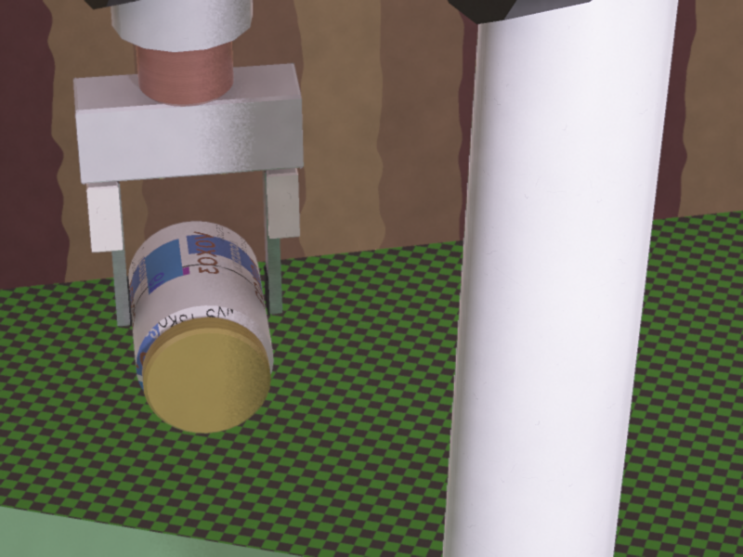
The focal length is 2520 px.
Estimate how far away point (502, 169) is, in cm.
98.3
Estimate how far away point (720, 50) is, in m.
3.533
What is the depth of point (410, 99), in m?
3.468
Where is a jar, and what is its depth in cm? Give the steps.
Pixel: (200, 327)
Endpoints: (132, 333), (267, 321)
Apparent size = √((267 - 132)² + (333 - 321)²) = 136 px
True size ≈ 7.6 cm
Distance from the camera = focal length · true size / apparent size = 2520 · 7.6 / 136 = 140.8 cm
